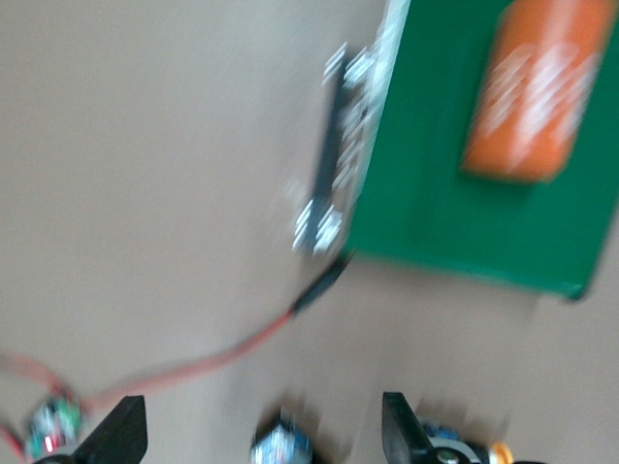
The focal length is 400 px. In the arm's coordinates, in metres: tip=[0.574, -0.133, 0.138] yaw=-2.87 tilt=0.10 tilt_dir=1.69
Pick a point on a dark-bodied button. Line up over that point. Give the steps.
Dark-bodied button: at (286, 460)
Where the gripper would land: (281, 297)
Gap right in the image ≈ 0.002 m
Gap up in the image ≈ -0.121 m
Image right, in the arm's axes = (cos(yaw), sin(yaw)) = (cos(-2.87), sin(-2.87)) = (-0.963, -0.268)
Image up, in the arm's axes = (-sin(yaw), cos(yaw)) = (0.268, -0.963)
Move = gap right · image right + gap up · image up = 0.002 · (-0.963, -0.268) + (-0.121) · (0.268, -0.963) = (-0.034, 0.116) m
Target = tip + move = (0.574, -0.133) + (-0.034, 0.116) = (0.540, -0.017) m
Distance to move = √((-0.034)² + 0.116²) = 0.121 m
Already lined up (within 0.02 m)? 0.121 ≥ 0.02, so no
